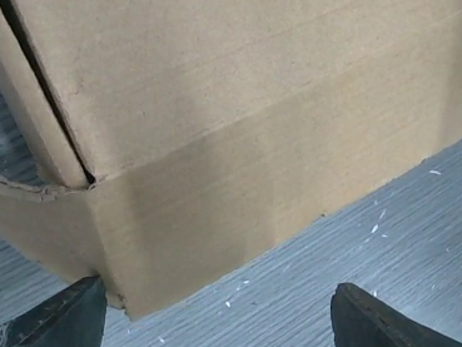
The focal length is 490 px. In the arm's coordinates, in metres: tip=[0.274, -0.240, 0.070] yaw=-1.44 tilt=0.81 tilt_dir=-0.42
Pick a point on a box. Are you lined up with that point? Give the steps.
Box: at (213, 87)
Going straight down, the gripper lands at: (203, 277)
Error right in the image ≈ -0.005 m (measured in the arm's xy plane; from this camera angle, the point appears right of the landing spot)
Error up in the image ≈ 0.057 m
Image right, in the arm's axes = (cos(yaw), sin(yaw)) = (cos(-1.44), sin(-1.44)) = (0.130, -0.991)
Image up, in the arm's axes = (-sin(yaw), cos(yaw)) = (0.991, 0.130)
Move = error right * image right + error up * image up = -0.005 * (0.130, -0.991) + 0.057 * (0.991, 0.130) = (0.056, 0.012) m
Goal = tip + move = (0.274, -0.240) + (0.056, 0.012) = (0.330, -0.228) m
Distance to move = sqrt(0.056^2 + 0.012^2) = 0.057 m
Lined up (within 0.02 m)? 0.057 >= 0.02, so no
